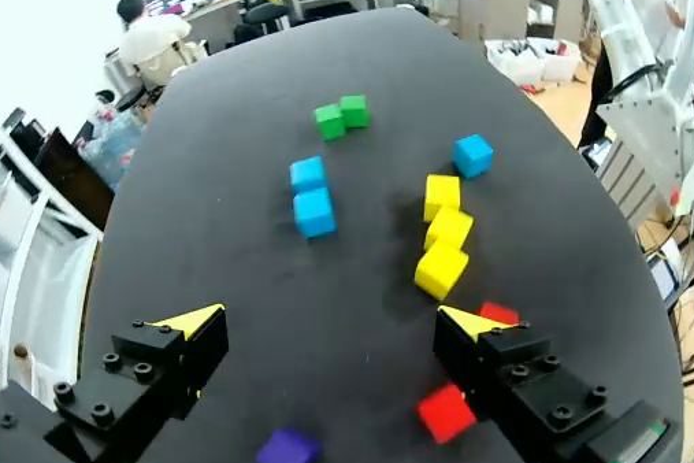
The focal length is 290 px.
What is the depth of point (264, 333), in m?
0.227
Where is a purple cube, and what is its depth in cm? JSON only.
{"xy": [284, 444], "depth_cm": 14.5}
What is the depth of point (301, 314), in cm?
23.3
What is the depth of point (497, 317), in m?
0.169
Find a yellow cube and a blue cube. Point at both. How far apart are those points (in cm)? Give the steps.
Yellow cube: pixel (442, 266), depth: about 20.2 cm
Blue cube: pixel (472, 154), depth: about 26.0 cm
Offset in the image plane: about 11.3 cm
Depth offset = 26.0 - 20.2 = 5.8 cm
Total distance = sqrt(offset in the image plane^2 + depth offset^2) = sqrt(11.3^2 + 5.8^2) = 12.7 cm
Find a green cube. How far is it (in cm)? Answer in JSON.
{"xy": [330, 119], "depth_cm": 33.5}
